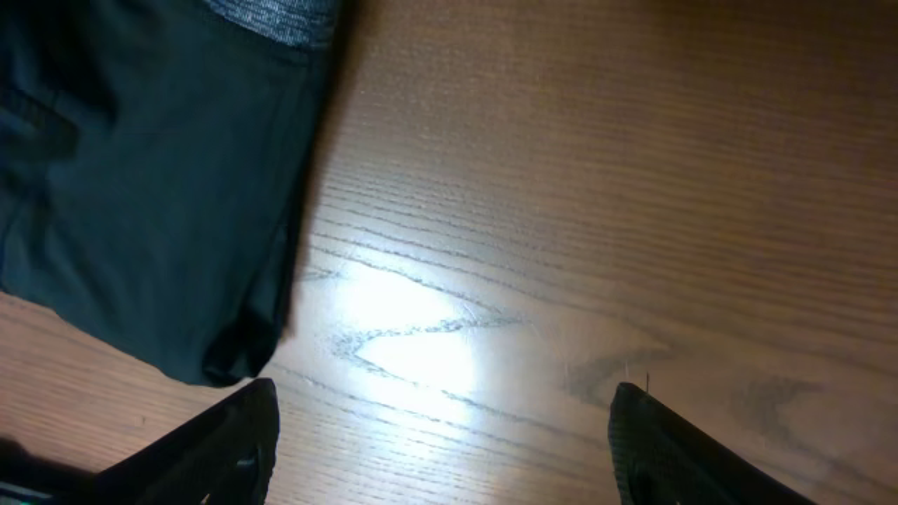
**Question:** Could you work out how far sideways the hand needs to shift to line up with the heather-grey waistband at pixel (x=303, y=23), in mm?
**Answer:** Left 70 mm.

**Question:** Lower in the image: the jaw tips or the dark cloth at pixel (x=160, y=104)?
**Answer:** The jaw tips.

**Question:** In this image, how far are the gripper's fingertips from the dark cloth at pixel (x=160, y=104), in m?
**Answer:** 0.245 m.

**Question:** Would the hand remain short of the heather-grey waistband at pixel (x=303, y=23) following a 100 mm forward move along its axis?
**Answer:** Yes.

